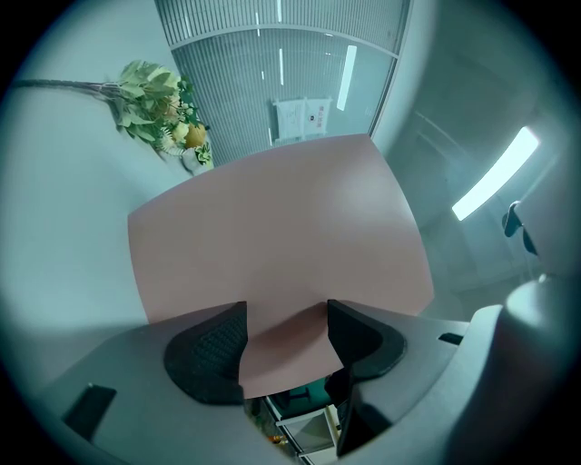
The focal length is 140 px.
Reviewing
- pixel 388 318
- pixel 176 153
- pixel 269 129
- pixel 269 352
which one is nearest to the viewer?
pixel 388 318

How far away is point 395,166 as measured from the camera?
69.74 inches

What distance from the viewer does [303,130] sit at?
1.030 metres

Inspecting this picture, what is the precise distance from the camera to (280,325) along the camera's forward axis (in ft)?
0.276

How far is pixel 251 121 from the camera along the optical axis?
840 mm

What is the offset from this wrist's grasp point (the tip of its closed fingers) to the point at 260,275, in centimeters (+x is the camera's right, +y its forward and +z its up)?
(-2.8, -1.8, 2.5)

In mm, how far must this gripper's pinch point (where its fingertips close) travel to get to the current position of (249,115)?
1189

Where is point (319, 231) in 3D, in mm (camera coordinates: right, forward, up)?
(22, 96, 3)

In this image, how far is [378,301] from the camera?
0.087 metres

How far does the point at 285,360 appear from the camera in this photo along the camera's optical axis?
3.09 inches

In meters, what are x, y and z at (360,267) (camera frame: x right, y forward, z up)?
(0.052, 0.092, -0.024)

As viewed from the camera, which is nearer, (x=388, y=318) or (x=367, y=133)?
(x=388, y=318)

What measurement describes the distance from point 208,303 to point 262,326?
4.4 cm

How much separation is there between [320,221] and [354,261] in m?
0.038

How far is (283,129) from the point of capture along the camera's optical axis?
0.971 metres

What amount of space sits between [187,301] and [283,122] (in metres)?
1.262

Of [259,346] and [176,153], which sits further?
[176,153]

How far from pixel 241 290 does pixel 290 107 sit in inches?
48.99

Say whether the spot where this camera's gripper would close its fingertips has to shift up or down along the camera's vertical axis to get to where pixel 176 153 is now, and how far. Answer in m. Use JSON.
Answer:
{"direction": "up", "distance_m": 0.219}

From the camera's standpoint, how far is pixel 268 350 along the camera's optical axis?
80 mm

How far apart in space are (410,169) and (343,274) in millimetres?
2514

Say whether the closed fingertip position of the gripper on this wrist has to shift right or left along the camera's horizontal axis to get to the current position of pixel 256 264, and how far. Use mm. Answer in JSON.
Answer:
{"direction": "left", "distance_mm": 30}

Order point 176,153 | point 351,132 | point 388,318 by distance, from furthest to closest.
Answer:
1. point 351,132
2. point 176,153
3. point 388,318

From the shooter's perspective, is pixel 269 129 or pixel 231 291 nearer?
pixel 231 291

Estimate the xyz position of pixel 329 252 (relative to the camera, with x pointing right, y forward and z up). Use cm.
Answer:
(2.9, 9.4, -1.2)

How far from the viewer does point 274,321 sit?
8.5cm

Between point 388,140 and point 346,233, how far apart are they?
2.216 metres
